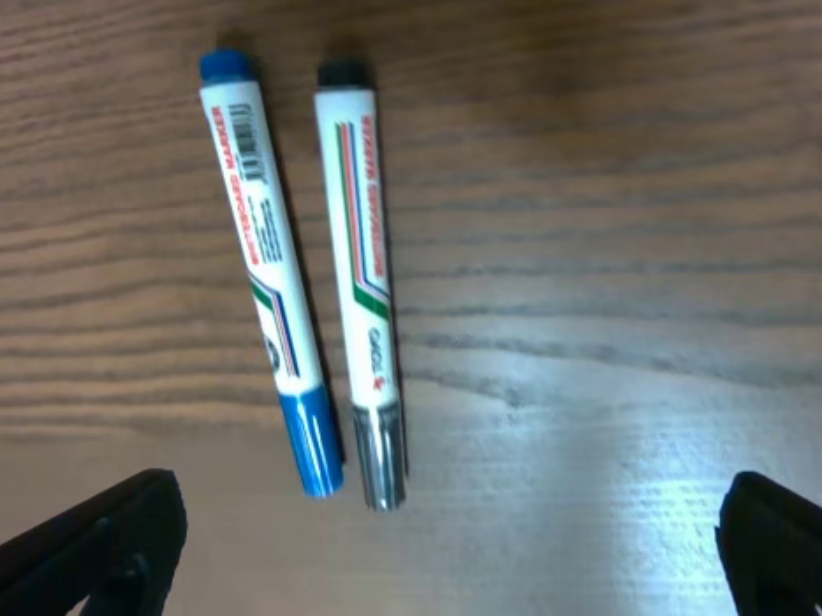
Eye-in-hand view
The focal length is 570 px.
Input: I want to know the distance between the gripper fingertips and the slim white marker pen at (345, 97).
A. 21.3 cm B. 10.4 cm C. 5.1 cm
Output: B
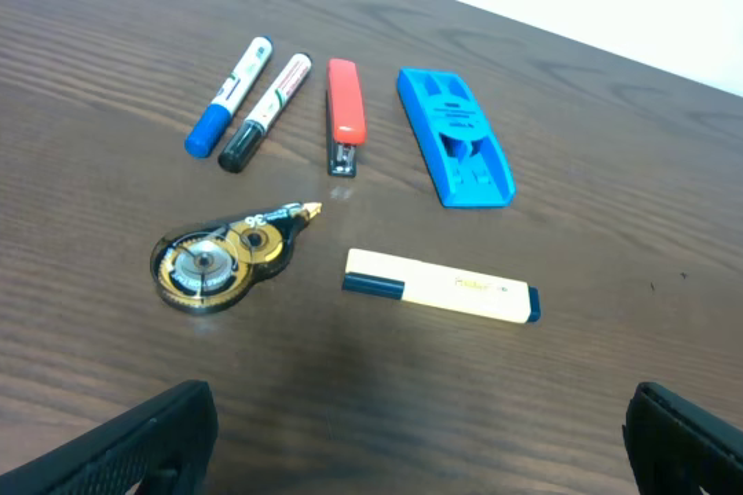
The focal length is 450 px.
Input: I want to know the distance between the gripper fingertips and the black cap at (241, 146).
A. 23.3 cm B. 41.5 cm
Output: A
